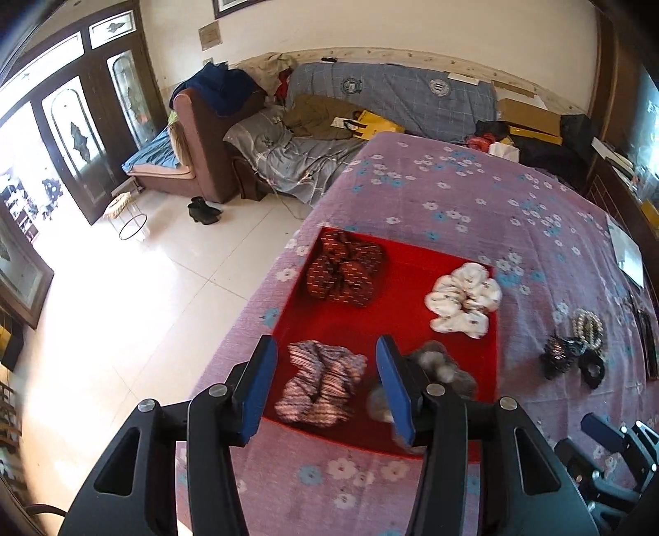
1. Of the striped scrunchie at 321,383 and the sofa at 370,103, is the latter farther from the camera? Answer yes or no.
yes
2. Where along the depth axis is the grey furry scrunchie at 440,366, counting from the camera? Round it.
20cm
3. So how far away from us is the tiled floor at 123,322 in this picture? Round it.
118cm
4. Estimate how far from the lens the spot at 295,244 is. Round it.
36cm
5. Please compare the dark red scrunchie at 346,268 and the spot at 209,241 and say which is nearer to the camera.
the dark red scrunchie at 346,268
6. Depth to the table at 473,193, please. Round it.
42cm
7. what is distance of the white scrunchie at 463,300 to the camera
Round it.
26cm
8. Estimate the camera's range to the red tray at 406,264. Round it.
32cm
